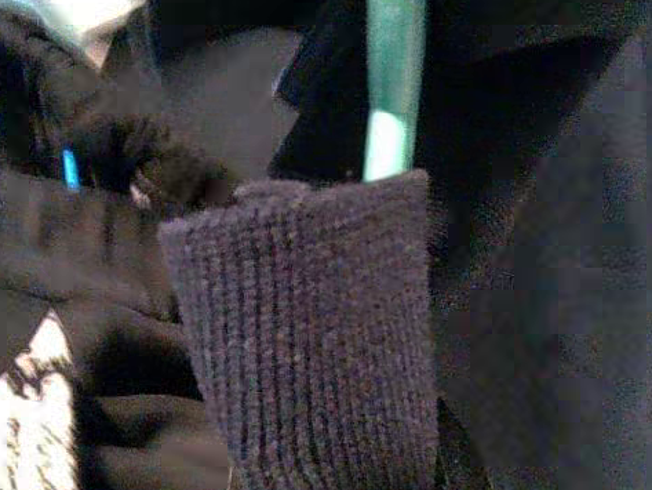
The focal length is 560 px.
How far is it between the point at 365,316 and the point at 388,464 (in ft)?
0.05

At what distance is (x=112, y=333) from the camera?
0.12m

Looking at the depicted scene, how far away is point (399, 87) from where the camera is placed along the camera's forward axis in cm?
7.3

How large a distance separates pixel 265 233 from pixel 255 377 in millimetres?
14

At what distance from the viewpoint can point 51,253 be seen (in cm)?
13.4

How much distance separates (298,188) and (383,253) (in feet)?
0.04

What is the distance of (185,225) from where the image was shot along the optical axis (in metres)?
0.05

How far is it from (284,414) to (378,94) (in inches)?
1.68

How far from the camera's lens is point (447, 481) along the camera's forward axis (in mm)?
68

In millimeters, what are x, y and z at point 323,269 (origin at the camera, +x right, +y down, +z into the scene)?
(0, 2, 54)

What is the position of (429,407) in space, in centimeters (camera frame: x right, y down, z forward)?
(1.2, 1.9, 6.5)

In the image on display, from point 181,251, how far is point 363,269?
1.8 centimetres

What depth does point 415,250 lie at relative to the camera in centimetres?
6.3

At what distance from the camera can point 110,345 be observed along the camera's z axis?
0.12 m

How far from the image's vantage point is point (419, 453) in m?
0.06

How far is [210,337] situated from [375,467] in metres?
0.02

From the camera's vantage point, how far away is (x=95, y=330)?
0.386ft

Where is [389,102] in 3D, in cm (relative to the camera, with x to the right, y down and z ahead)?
(0.8, -1.8, 7.4)
